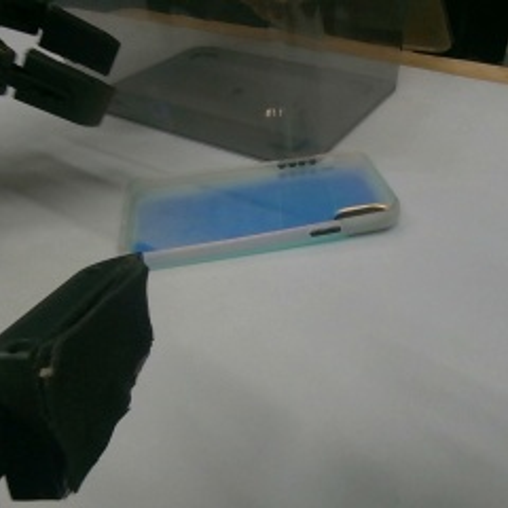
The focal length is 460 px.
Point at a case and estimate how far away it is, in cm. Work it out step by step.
Position in the image: (261, 212)
Endpoints: (121, 230), (389, 187)
Size in the image = √((389 - 121)² + (230 - 187)²) = 271 px
Actual size ≈ 15.4 cm
Depth = focal length · actual size / size in the image = 460 · 15.4 / 271 = 26.1 cm
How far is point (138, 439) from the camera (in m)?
0.164
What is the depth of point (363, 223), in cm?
24.3
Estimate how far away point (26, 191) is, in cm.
28.5
